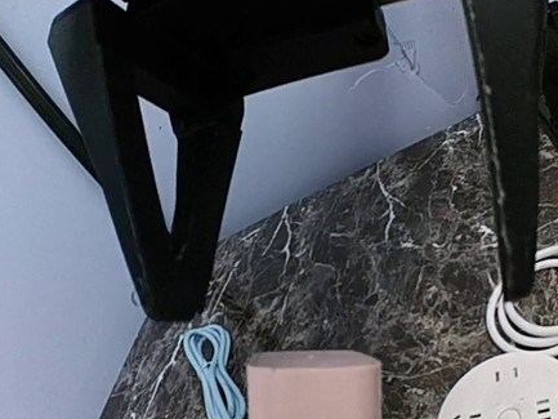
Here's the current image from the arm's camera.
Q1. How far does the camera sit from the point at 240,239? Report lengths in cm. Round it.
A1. 77cm.

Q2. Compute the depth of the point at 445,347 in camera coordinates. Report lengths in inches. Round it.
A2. 13in.

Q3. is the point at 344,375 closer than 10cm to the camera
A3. Yes.

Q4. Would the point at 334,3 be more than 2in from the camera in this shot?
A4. Yes.

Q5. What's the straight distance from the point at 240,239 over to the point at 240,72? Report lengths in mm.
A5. 642mm.

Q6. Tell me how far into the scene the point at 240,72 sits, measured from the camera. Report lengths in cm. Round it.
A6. 13cm.

